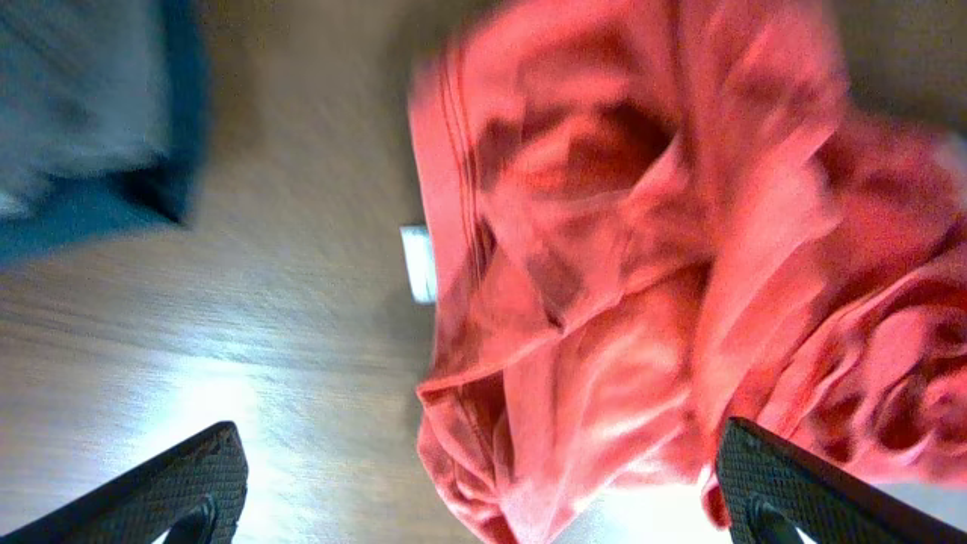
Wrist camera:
<question>How far forward must the end effector still travel before its fingertips draw level with the red fabric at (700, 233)?
A. 2.2 inches
B. 4.5 inches</question>
<answer>B.</answer>
<question>What's the left-right separation from the fingertips to the red fabric?
A. 3.5 inches left
B. 3.5 inches right</question>
<answer>B.</answer>
